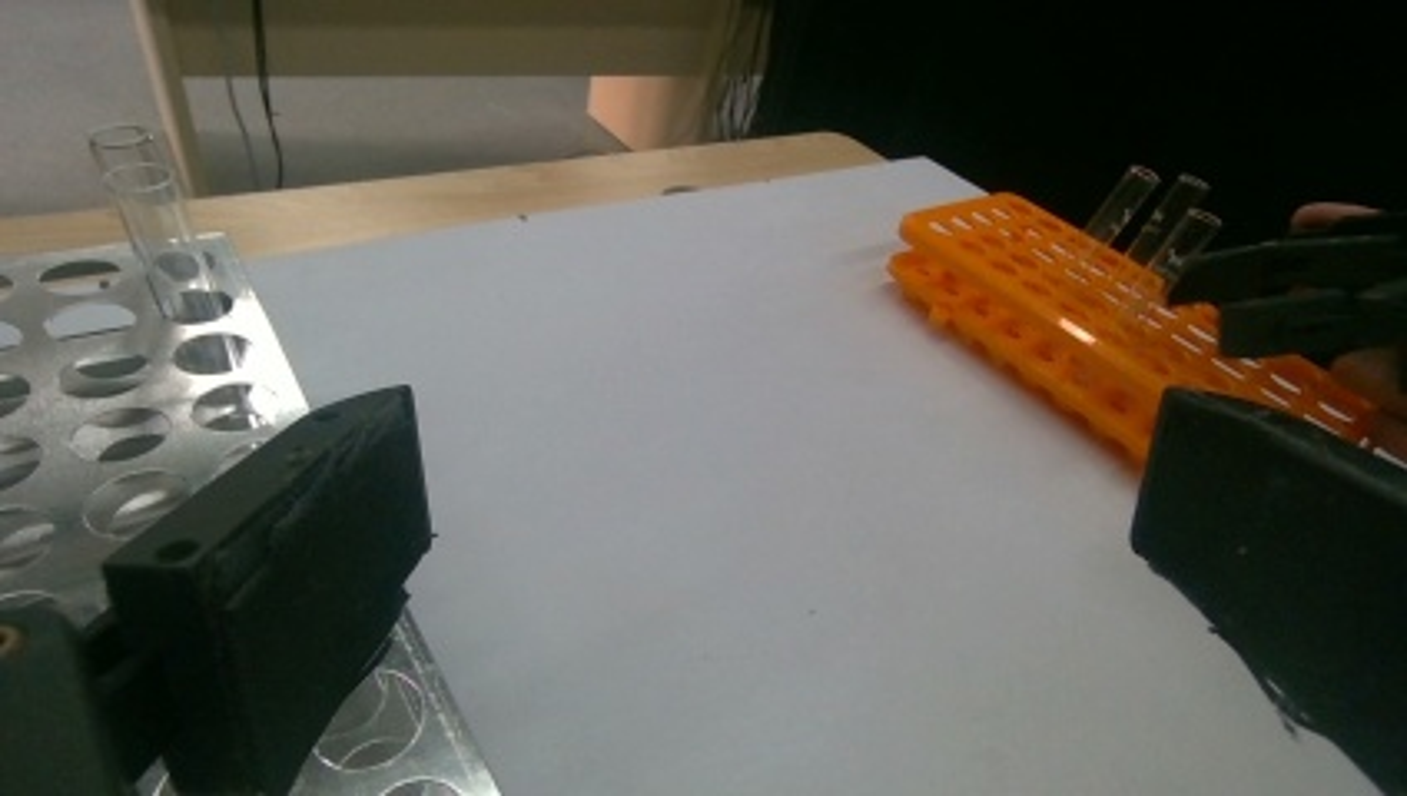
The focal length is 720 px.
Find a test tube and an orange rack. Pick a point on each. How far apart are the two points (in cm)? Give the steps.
Test tube: at (1189, 190), depth: about 35.4 cm
Orange rack: at (1013, 280), depth: about 38.5 cm
Difference across the image: about 8.5 cm
Depth difference = 38.5 - 35.4 = 3.1 cm
Total distance = sqrt(difference across the image^2 + depth difference^2) = sqrt(8.5^2 + 3.1^2) = 9.0 cm
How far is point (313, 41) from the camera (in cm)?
133.7
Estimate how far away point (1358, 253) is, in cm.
31.1
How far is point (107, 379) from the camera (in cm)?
17.9
